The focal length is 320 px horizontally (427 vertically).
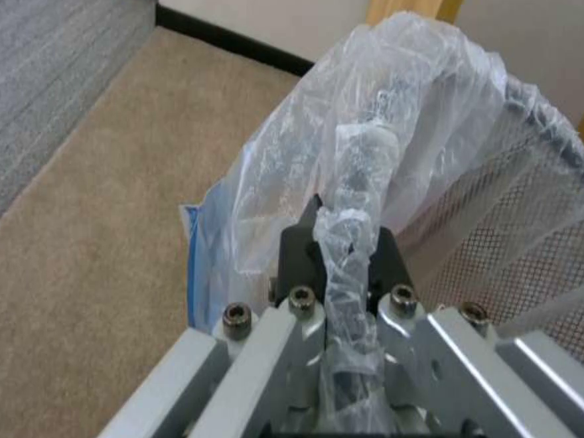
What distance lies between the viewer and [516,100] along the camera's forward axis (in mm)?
160

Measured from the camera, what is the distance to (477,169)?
180 millimetres

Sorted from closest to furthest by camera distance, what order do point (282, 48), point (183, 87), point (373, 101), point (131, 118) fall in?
point (373, 101) → point (131, 118) → point (183, 87) → point (282, 48)

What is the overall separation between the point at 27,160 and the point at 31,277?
0.695 feet

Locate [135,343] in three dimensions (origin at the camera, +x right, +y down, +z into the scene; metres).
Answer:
(-0.217, 0.130, 0.452)

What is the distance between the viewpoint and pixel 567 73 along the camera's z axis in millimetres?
1001

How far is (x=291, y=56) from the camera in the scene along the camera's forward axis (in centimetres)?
105.0

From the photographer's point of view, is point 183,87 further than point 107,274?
Yes

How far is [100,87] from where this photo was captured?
77.0cm

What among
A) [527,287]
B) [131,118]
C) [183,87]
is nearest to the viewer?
[527,287]

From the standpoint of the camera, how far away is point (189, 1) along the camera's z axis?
99.1 cm

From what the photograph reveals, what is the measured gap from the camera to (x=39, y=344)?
1.386ft

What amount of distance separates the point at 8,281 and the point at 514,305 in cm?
60.2

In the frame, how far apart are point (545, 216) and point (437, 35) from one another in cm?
11.5

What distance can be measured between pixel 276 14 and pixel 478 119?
95.3 cm

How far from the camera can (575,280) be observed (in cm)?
18.4

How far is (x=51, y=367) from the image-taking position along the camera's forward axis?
41.1 centimetres

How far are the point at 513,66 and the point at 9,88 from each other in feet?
4.414

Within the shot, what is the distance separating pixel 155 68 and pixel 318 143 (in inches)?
34.55

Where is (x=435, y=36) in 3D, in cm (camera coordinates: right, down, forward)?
(6.3, -5.9, 13.8)

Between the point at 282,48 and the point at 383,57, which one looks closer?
the point at 383,57

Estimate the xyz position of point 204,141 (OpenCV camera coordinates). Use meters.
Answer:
(-0.202, -0.136, 0.754)

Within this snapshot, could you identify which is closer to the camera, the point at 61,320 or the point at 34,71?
the point at 61,320
